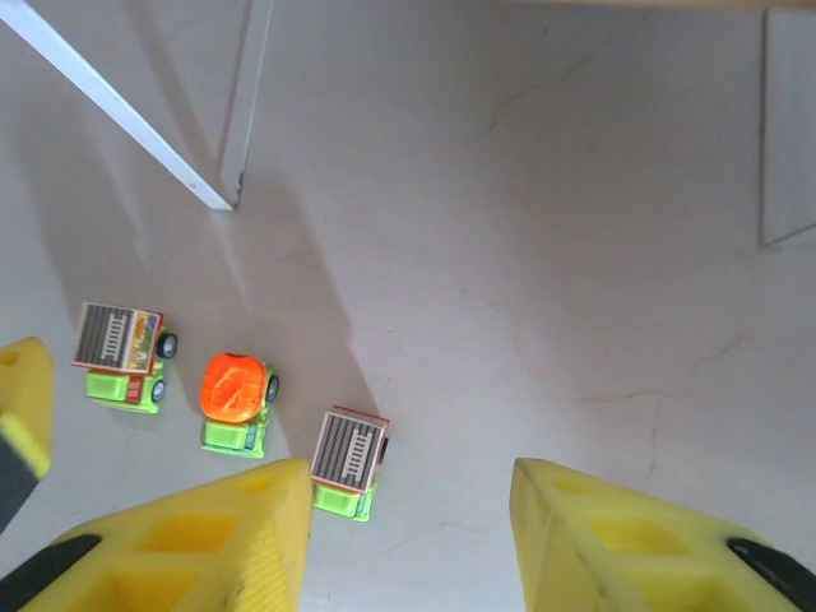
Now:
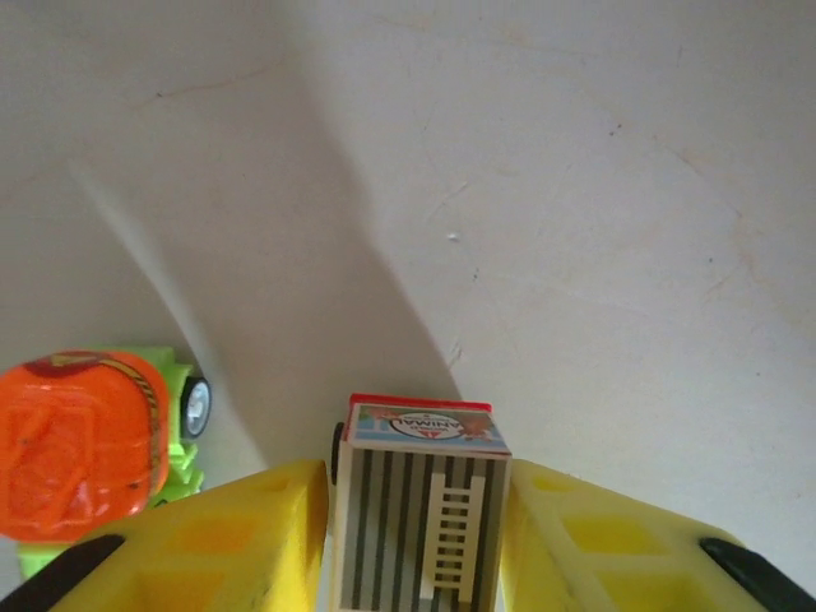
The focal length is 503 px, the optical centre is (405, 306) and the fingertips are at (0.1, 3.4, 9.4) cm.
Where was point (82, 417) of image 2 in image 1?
[242, 372]
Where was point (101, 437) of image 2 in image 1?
[247, 381]
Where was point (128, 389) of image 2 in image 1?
[257, 366]
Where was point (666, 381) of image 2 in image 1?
[481, 402]
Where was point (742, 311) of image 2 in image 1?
[517, 374]
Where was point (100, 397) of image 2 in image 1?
[249, 366]
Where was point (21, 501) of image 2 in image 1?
[216, 399]
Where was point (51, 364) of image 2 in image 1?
[233, 354]
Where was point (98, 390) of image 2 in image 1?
[248, 365]
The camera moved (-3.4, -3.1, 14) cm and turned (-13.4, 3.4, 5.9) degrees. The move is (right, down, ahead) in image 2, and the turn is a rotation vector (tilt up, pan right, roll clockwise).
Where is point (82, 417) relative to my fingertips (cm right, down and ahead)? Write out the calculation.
Same point in image 1: (242, 372)
Lens distortion: small
Without the rotation = (242, 372) rotated by (13.4, -3.4, -5.9) degrees = (211, 272)
Shift in y = 272 - 417 = -145 px
Pixels from centre = 272 - 306 = -34 px
Depth = (focal length * move down - pixels from centre * move ahead) / shift = (503 * (-3.1) - (-34) * 14) / (-145) = (-1559.3 - (-476)) / (-145) = -1083.3 / (-145) = 7.5 cm
Right of the camera = (x - centre x) * depth / focal length = (82 - 405) * 7.5 / 503 = -4.8 cm
Down from the camera = (y - centre y) * depth / focal length = (417 - 306) * 7.5 / 503 = 1.7 cm
Offset = (right, down, depth) - fingertips = (-4.8, 1.7, 7.5) - (0.1, 3.4, 9.4) = (-4.9, -1.7, -1.9) cm
Between the fingers? no
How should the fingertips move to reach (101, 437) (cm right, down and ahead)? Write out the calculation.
Same point in image 1: (247, 381)
Lens distortion: small
Without the rotation = (247, 381) rotated by (13.4, -3.4, -5.9) degrees = (218, 281)
Shift in y = 281 - 437 = -156 px
Pixels from centre = 281 - 306 = -25 px
Depth = (focal length * move down - pixels from centre * move ahead) / shift = (503 * (-3.1) - (-25) * 14) / (-156) = (-1559.3 - (-350)) / (-156) = -1209.3 / (-156) = 7.8 cm
Right of the camera = (x - centre x) * depth / focal length = (101 - 405) * 7.8 / 503 = -4.7 cm
Down from the camera = (y - centre y) * depth / focal length = (437 - 306) * 7.8 / 503 = 2.0 cm
Offset = (right, down, depth) - fingertips = (-4.7, 2.0, 7.8) - (0.1, 3.4, 9.4) = (-4.8, -1.4, -1.6) cm
Between the fingers? no
